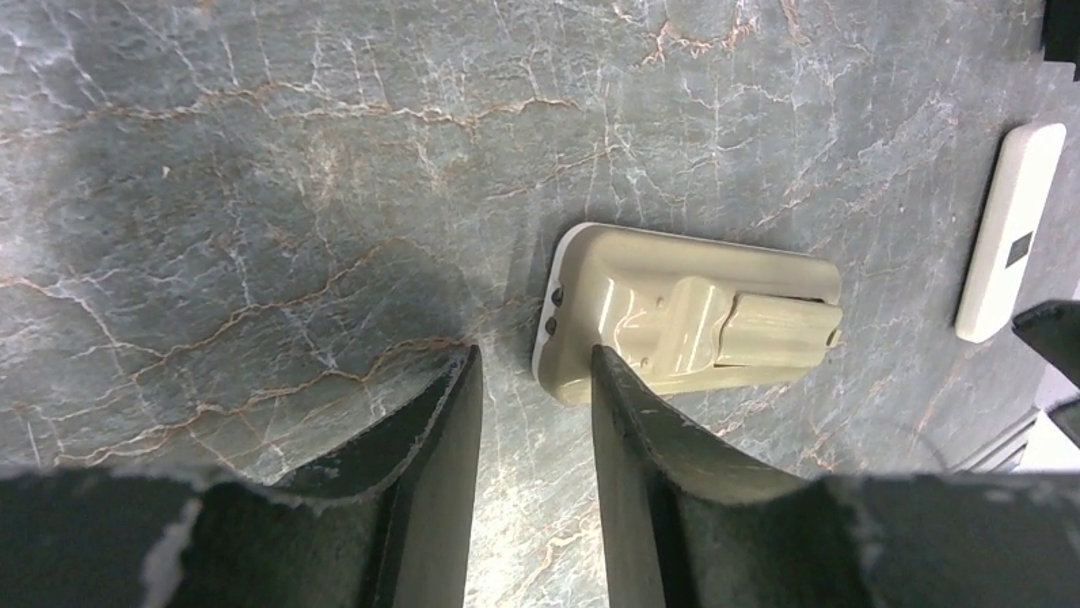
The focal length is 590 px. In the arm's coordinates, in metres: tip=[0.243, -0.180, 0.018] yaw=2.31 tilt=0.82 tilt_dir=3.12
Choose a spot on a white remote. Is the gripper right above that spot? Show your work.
White remote: at (1034, 141)
Going straight down, the gripper lands at: (509, 344)
Error right in the image ~ 0.342 m
Error up in the image ~ 0.038 m
Image right, in the arm's axes = (cos(yaw), sin(yaw)) = (cos(2.31), sin(2.31)) = (-0.674, 0.739)
Image up, in the arm's axes = (-sin(yaw), cos(yaw)) = (-0.739, -0.674)
Move = error right * image right + error up * image up = 0.342 * (-0.674, 0.739) + 0.038 * (-0.739, -0.674) = (-0.259, 0.227) m
New position = tip + move = (0.243, -0.180) + (-0.259, 0.227) = (-0.016, 0.047) m
Length of the move = sqrt((-0.259)**2 + 0.227**2) = 0.344 m
Lined up (within 0.02 m)? 0.344 >= 0.02, so no
